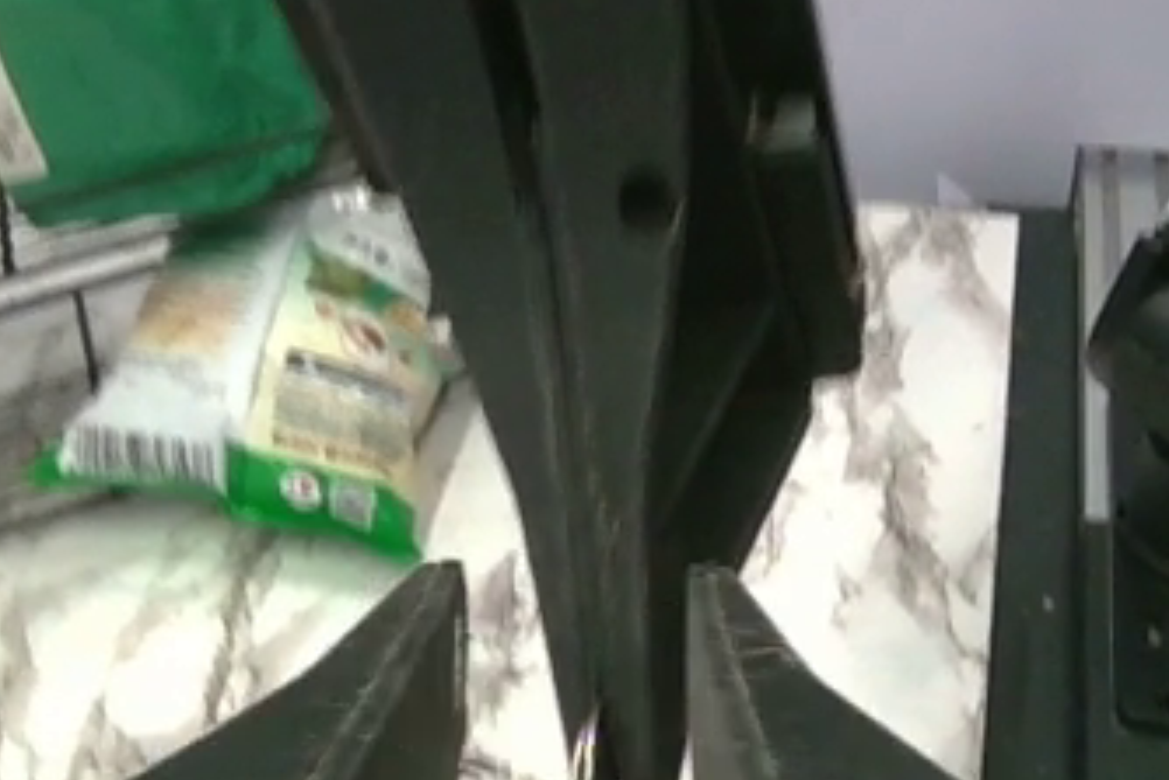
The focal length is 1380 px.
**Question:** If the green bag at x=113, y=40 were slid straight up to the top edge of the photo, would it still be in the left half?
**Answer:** yes

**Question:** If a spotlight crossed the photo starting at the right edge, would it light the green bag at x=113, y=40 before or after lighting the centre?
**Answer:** after

